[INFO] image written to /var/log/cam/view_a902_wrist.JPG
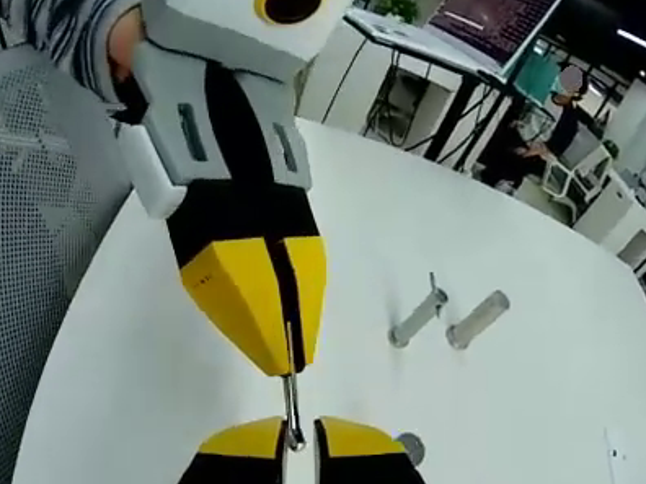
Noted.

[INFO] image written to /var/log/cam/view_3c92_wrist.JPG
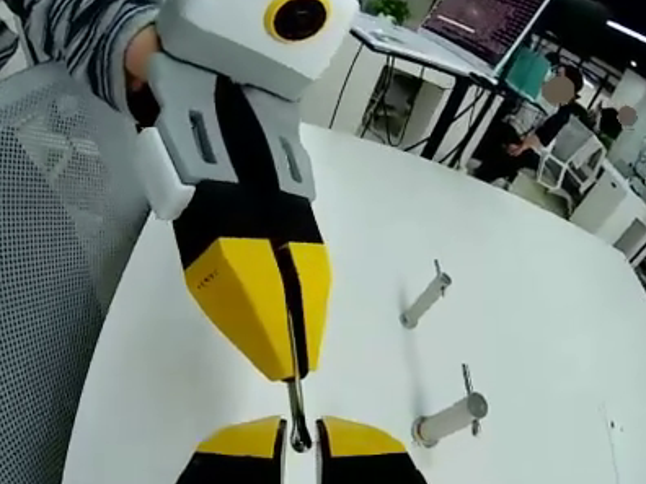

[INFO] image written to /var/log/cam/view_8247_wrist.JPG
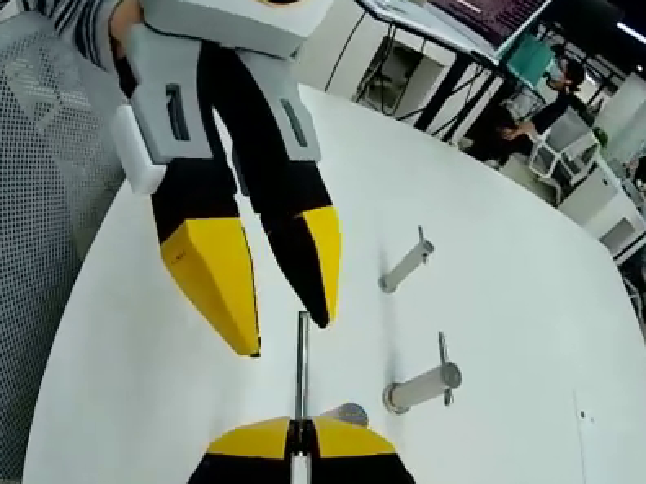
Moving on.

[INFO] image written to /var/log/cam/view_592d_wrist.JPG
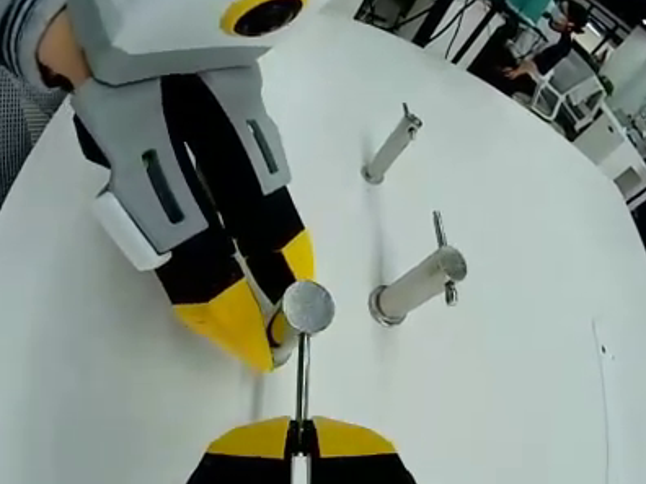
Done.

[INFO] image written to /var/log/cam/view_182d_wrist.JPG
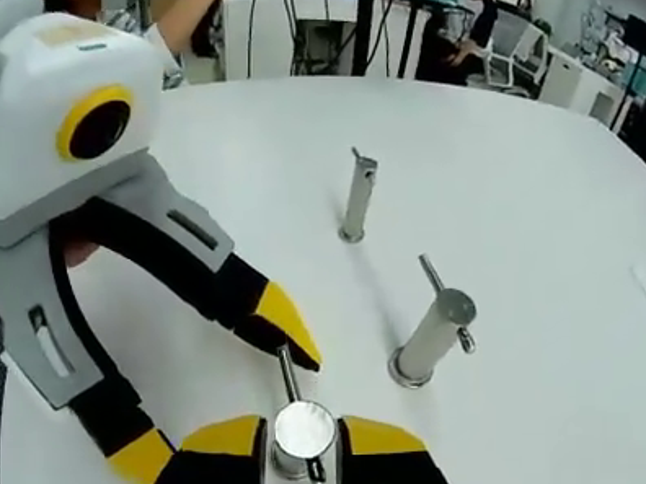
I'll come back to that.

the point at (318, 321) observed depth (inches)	7.8
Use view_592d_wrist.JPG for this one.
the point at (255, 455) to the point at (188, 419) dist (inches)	3.1
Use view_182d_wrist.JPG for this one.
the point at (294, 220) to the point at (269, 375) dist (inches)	4.8
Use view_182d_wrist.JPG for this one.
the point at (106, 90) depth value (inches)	2.9
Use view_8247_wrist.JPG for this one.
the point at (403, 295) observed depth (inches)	12.3
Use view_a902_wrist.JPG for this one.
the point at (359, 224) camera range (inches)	14.1
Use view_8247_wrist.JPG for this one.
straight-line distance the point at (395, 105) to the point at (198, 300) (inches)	98.4
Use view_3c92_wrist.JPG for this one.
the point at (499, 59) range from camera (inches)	19.6
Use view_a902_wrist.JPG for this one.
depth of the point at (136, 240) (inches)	9.8
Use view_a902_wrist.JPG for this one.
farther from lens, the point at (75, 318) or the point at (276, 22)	point at (75, 318)
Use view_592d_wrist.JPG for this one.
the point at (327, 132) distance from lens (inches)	10.7
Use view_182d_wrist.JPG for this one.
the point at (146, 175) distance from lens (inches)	5.3
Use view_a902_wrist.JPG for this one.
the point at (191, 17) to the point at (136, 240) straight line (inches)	7.9
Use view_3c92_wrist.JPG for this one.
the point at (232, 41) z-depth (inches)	4.7
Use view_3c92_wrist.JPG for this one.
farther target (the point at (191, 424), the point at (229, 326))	point at (191, 424)
